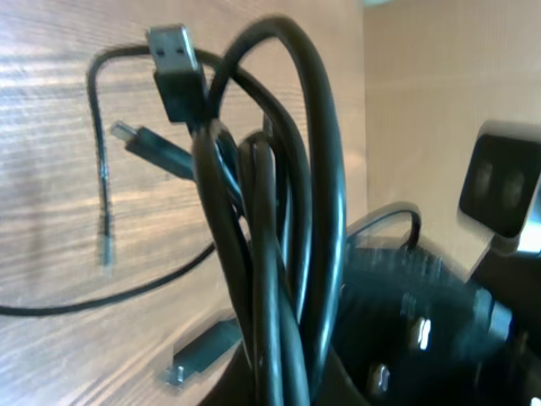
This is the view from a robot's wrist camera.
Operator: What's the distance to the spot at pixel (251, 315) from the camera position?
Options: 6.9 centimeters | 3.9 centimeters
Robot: 6.9 centimeters
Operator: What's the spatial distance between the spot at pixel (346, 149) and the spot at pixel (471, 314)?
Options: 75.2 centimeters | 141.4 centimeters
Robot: 75.2 centimeters
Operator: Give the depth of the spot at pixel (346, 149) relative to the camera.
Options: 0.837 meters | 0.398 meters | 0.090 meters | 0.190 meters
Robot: 0.837 meters
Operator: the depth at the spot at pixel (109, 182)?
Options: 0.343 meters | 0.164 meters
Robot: 0.343 meters
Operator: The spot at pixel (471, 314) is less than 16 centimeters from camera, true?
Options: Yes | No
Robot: Yes
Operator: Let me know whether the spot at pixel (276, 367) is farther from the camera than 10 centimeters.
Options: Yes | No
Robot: No
